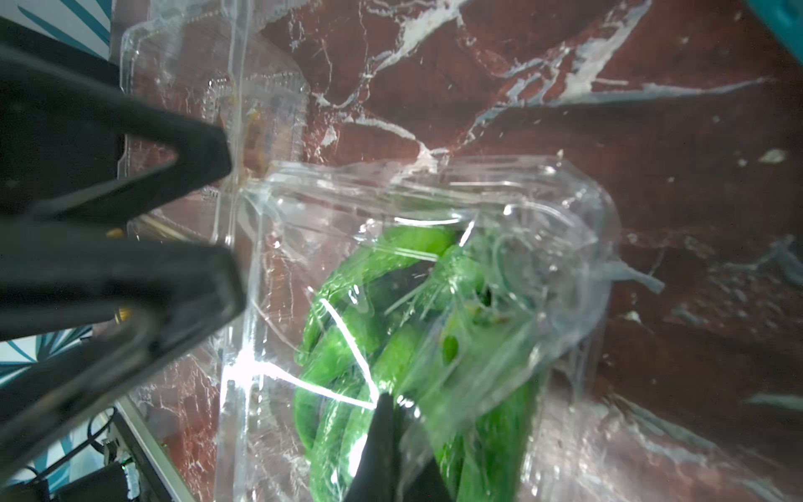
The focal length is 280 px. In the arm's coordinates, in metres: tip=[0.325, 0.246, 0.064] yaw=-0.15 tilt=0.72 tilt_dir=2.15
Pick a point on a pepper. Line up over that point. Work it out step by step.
Pepper: at (377, 262)
Going straight down, the gripper lands at: (450, 361)
Error right in the picture ≈ -0.025 m
Error up in the picture ≈ 0.046 m
Picture right, in the arm's axes = (cos(yaw), sin(yaw)) = (cos(-0.15), sin(-0.15)) = (0.989, -0.149)
Picture up, in the arm's axes = (-sin(yaw), cos(yaw)) = (0.149, 0.989)
Move = error right × picture right + error up × picture up = -0.025 × (0.989, -0.149) + 0.046 × (0.149, 0.989) = (-0.018, 0.049) m
Target = tip + move = (0.325, 0.246) + (-0.018, 0.049) = (0.307, 0.295) m
Length of the move = √((-0.018)² + 0.049²) = 0.052 m
Lined up to begin with (within 0.02 m)? 0.052 ≥ 0.02, so no
